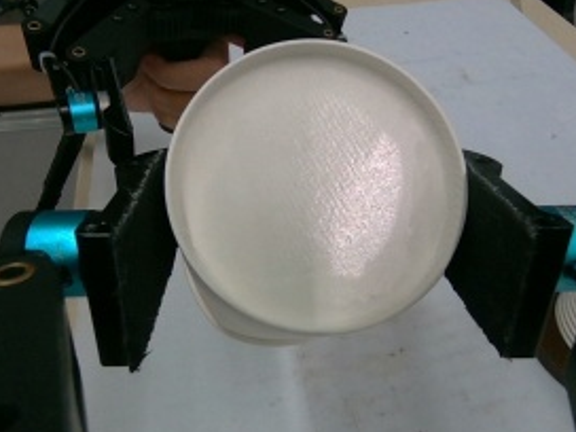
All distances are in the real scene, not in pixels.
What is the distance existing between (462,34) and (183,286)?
43.9 centimetres

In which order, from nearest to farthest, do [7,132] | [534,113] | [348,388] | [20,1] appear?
[348,388] < [534,113] < [7,132] < [20,1]

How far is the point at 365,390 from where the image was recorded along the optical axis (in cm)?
27.6

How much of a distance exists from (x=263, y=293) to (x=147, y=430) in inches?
8.45

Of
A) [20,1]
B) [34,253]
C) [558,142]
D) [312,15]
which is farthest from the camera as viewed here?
[20,1]

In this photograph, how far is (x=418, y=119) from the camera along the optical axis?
10.2cm

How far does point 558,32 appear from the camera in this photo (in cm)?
57.2

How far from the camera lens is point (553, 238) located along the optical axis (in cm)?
7.6

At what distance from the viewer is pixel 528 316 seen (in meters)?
0.082

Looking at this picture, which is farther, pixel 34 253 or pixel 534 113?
pixel 534 113

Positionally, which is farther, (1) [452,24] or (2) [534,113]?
(1) [452,24]

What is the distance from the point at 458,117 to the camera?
17.36 inches

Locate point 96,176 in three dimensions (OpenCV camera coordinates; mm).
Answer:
(-168, -34, 394)

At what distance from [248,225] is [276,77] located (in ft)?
0.109

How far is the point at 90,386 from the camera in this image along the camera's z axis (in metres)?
0.276

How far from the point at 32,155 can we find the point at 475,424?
145.3 cm

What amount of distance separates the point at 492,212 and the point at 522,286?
1.6cm

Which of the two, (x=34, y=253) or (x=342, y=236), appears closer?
(x=34, y=253)

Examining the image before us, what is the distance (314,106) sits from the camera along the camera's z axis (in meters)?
0.101

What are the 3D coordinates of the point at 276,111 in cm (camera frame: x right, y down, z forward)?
(-0.3, -2.3, 10.0)

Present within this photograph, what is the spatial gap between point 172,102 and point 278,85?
0.572 ft

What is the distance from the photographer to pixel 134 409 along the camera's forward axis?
0.880 ft

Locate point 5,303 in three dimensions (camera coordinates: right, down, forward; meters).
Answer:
(-0.039, 0.012, 0.061)
